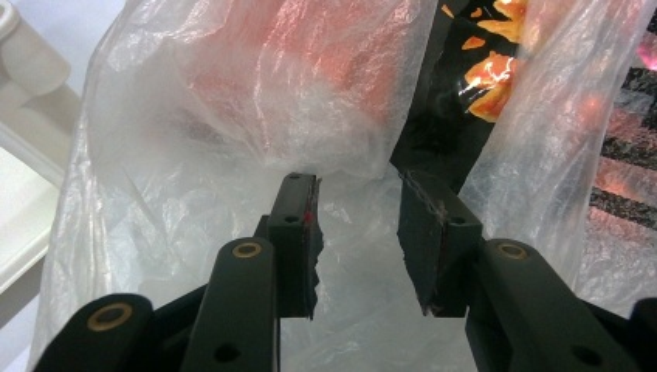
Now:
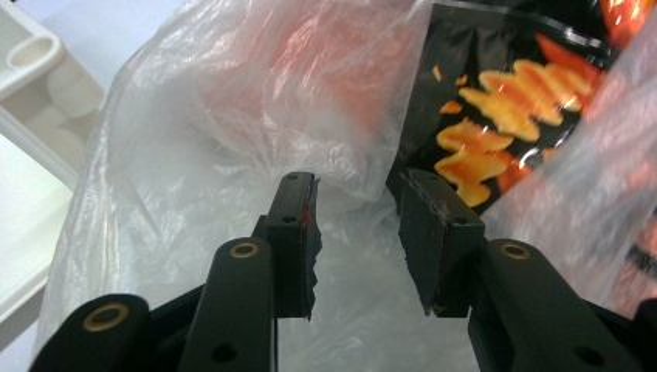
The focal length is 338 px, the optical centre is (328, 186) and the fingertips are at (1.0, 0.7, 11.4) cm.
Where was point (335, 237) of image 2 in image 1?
[336, 216]
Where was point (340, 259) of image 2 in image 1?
[342, 237]
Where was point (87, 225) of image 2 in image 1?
[71, 227]
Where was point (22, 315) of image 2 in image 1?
[18, 290]
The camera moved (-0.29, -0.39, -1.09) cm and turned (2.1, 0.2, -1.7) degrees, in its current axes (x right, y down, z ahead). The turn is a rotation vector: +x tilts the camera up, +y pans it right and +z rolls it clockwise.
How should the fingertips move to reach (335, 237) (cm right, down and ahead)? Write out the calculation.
Match in image 1: (336, 216)
Lens distortion: small
Corrected for the turn = (336, 216) rotated by (-2.1, -0.2, 1.7) degrees = (334, 229)
Shift in y = 229 − 237 = -8 px, too small to triangulate
Estimated depth ≈ 14.9 cm
Right of the camera = (x − centre x) × depth ÷ focal length = (335 − 328) × 14.9 ÷ 338 = 0.3 cm
Down from the camera = (y − centre y) × depth ÷ focal length = (237 − 186) × 14.9 ÷ 338 = 2.2 cm
Offset = (right, down, depth) − fingertips = (0.3, 2.2, 14.9) − (1.0, 0.7, 11.4) = (-0.7, 1.5, 3.5) cm
Between the fingers? no
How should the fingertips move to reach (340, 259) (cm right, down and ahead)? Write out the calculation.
Match in image 1: (342, 237)
Lens distortion: small
Corrected for the turn = (342, 237) rotated by (-2.1, -0.2, 1.7) degrees = (339, 250)
Shift in y = 250 − 259 = -9 px, too small to triangulate
Estimated depth ≈ 14.4 cm
Right of the camera = (x − centre x) × depth ÷ focal length = (340 − 328) × 14.4 ÷ 338 = 0.5 cm
Down from the camera = (y − centre y) × depth ÷ focal length = (259 − 186) × 14.4 ÷ 338 = 3.1 cm
Offset = (right, down, depth) − fingertips = (0.5, 3.1, 14.4) − (1.0, 0.7, 11.4) = (-0.5, 2.4, 3.0) cm
Between the fingers? no
